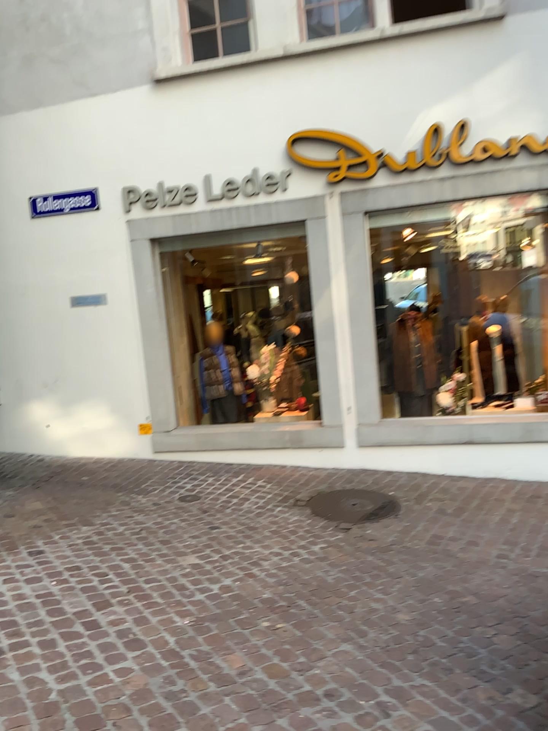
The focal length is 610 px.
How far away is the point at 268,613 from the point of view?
2.94 meters

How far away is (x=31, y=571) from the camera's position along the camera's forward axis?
11.0ft

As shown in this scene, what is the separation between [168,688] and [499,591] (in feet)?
6.08

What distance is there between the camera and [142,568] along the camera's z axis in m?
3.45

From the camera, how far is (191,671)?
2441mm

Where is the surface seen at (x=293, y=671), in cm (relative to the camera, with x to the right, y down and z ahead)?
(8, 125, 246)

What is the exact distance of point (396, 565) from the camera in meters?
3.58

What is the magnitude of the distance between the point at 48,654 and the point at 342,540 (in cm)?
203

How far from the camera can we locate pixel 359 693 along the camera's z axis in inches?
91.7

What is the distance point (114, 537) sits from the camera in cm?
394

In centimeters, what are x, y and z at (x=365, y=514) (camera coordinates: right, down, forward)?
(67, 112, 453)

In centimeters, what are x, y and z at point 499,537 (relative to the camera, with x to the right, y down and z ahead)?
(149, 115, 403)

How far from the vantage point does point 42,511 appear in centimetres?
443

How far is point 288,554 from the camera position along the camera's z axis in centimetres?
374
